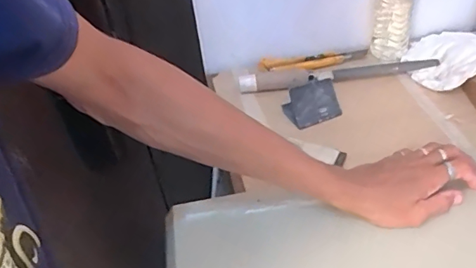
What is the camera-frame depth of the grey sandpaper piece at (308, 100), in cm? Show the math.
Edges: (283, 112), (336, 93)
Real size across the line of sight ≈ 8.0 cm
Apparent size = √((336 − 283)² + (112 − 93)²) = 56 px
Focal length ≈ 450 px
Distance from the camera = focal length × real size ÷ apparent size = 450 × 8.0 ÷ 56 = 64.3 cm
